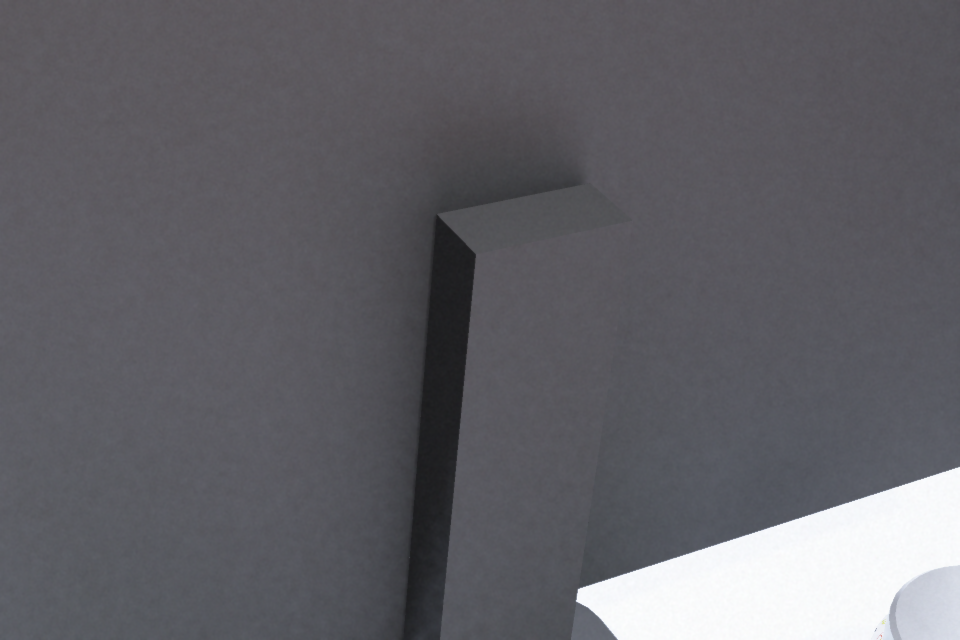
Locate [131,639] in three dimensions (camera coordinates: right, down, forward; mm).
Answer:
(-112, 103, 569)

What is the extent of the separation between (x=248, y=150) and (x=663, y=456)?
22.9 cm

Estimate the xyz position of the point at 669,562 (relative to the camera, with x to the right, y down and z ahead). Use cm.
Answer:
(9.0, 11.5, 83.9)

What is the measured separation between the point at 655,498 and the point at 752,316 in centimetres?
8.0

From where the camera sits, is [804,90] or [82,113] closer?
[82,113]

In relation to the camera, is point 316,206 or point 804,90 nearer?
point 316,206

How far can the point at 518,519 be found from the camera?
589 millimetres

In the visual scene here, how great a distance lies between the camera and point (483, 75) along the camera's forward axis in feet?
1.702

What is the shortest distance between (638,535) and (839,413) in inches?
3.72

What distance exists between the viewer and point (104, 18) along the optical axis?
0.450 meters

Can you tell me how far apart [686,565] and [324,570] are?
287 mm

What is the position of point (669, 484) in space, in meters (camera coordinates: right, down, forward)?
(0.071, 0.062, 0.662)

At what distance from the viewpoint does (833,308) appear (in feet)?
2.149

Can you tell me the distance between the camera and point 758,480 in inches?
27.08

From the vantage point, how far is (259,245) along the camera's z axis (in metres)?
0.511

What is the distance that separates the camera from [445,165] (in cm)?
53.0

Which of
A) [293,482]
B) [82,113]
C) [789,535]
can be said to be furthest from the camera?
[789,535]

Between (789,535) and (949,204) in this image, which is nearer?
(949,204)

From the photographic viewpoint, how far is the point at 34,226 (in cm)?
47.2

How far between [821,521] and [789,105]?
1.116 feet

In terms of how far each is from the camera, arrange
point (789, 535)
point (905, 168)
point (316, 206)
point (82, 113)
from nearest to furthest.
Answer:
1. point (82, 113)
2. point (316, 206)
3. point (905, 168)
4. point (789, 535)

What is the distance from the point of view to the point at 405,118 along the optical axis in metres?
0.513

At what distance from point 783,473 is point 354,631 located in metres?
0.185
